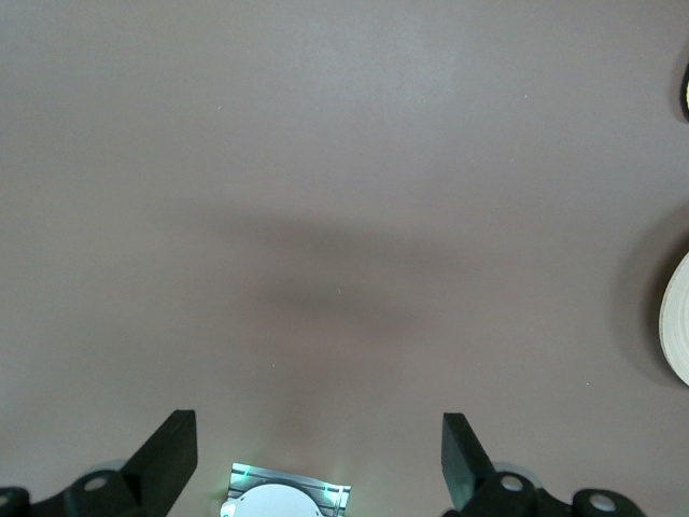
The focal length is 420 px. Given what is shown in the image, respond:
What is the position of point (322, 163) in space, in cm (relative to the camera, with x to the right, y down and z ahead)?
(-3.2, -12.6, 52.6)

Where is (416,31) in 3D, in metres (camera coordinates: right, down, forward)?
(0.079, -0.267, 0.479)

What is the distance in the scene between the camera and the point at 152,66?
0.501 metres

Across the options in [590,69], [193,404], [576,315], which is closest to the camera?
[590,69]

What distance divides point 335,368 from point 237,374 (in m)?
0.148

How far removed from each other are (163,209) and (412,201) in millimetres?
330

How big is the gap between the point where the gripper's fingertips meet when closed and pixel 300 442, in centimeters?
54.2

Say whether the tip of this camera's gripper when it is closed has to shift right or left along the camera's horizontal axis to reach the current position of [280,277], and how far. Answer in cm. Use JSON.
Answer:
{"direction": "left", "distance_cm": 8.2}

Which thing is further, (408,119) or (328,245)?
(328,245)

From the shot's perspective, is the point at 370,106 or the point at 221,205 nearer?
the point at 370,106

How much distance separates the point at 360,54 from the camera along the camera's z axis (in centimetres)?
48.8

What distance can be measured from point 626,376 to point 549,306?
0.543ft

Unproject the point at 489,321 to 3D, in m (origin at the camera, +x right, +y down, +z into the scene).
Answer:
(0.198, 0.082, 0.583)

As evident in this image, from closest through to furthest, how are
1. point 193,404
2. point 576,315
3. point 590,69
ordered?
1. point 590,69
2. point 576,315
3. point 193,404

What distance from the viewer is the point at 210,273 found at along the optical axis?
1.892 ft

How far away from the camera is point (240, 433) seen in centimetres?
65.6

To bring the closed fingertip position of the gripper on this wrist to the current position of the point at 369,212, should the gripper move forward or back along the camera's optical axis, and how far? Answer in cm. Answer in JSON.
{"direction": "forward", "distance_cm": 37.8}

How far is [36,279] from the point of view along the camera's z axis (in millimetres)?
591

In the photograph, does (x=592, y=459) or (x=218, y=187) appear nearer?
(x=218, y=187)

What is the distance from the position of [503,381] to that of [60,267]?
656 mm

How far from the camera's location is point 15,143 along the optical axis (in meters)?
0.535

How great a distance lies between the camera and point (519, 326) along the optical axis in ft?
1.915

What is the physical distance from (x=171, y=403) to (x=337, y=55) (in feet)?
1.815

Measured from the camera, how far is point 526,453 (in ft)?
2.118

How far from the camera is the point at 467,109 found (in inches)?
19.75

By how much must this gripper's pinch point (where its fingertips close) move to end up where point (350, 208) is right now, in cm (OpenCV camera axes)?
(1.4, -13.3, 37.7)

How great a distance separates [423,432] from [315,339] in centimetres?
22.5
